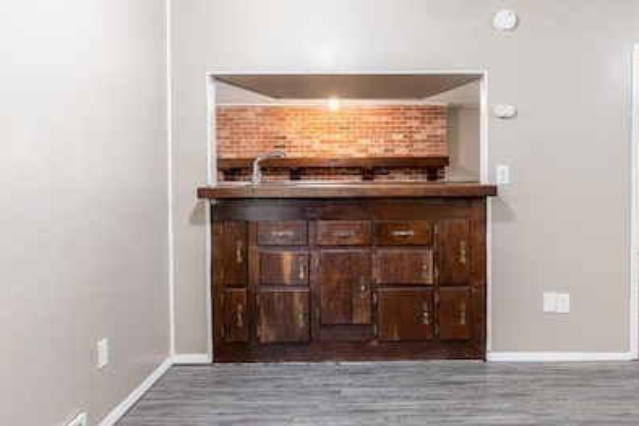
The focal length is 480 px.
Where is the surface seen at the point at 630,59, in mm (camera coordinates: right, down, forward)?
(1925, -955, 2779)

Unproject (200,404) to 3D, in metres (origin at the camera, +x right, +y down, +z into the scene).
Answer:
(-0.59, 0.97, 2.56)

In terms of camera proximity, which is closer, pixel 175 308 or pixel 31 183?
pixel 31 183

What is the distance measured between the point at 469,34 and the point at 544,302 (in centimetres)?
174

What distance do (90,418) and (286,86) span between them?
2.94 meters

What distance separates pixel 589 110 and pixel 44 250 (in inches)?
116

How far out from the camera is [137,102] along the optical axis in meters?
2.60

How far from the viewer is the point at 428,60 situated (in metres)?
2.91

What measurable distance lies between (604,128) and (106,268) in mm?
2884

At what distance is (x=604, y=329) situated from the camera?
2.91m

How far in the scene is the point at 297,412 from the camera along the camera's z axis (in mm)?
2420

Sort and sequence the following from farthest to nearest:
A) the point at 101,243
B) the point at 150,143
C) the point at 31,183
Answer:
the point at 150,143 > the point at 101,243 > the point at 31,183

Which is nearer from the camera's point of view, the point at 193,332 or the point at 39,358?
the point at 39,358

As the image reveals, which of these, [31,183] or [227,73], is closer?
[31,183]

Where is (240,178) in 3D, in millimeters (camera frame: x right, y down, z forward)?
(-1091, -497, 6947)

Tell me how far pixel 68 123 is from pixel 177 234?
1218 millimetres

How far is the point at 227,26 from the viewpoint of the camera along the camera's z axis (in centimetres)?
299

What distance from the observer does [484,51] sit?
2871 mm

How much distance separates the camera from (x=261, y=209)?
299 centimetres

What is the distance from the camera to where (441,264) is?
2.91 m

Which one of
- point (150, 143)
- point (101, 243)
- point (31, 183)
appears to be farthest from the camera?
point (150, 143)

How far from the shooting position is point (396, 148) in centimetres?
667

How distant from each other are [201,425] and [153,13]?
2.20m
